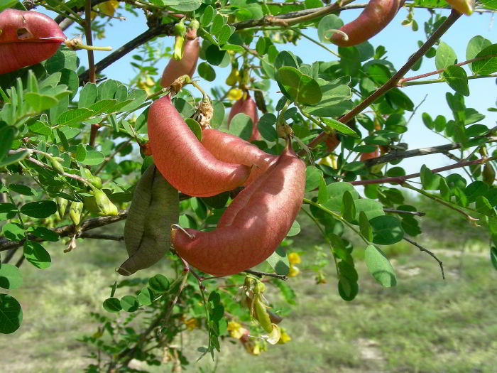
The estimated width of the green seed pod at (149, 221) is 2.0 centimetres.
Width-wise, the inflated red seed pod at (249, 221) comes in at 2.3 centimetres.
In the real scene, the brown stem at (395, 76) and the green seed pod at (149, 221) are separated by 11.9 centimetres, point to point.
